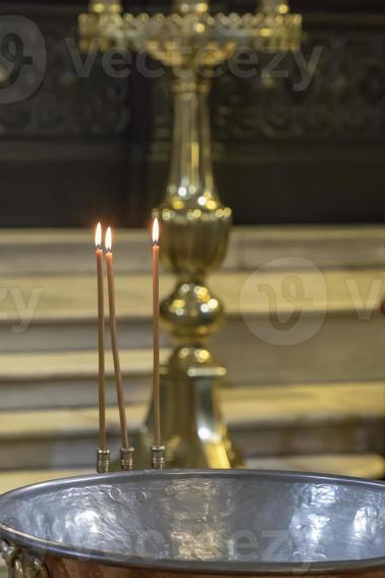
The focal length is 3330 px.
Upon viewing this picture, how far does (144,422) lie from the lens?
383 inches

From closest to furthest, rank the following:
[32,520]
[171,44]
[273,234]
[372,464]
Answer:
[32,520] → [171,44] → [372,464] → [273,234]

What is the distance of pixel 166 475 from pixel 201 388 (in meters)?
5.78

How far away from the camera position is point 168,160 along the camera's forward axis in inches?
594

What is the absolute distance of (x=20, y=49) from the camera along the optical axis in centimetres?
1506

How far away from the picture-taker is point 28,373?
11389mm

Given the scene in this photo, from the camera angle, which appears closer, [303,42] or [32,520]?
[32,520]

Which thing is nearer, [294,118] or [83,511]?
[83,511]

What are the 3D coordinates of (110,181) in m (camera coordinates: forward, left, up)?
(15.43, 0.38, 0.49)

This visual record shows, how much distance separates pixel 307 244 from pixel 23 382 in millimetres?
3152

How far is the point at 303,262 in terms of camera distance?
46.7ft

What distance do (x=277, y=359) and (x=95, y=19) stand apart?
371 cm

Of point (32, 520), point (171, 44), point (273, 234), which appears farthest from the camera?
point (273, 234)

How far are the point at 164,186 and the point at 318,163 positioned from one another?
0.96m

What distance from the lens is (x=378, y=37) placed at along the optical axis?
15830 mm

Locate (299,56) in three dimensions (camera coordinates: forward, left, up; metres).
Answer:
(15.64, -0.50, 1.09)

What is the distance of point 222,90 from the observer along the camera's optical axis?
50.8 feet

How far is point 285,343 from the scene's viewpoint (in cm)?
1255

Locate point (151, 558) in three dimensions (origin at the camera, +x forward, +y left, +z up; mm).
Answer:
(2863, 35, -231)

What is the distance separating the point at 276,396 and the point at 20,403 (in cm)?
110

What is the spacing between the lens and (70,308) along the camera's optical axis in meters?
12.4

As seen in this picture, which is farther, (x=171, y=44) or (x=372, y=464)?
(x=372, y=464)

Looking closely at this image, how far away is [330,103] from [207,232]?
6706mm
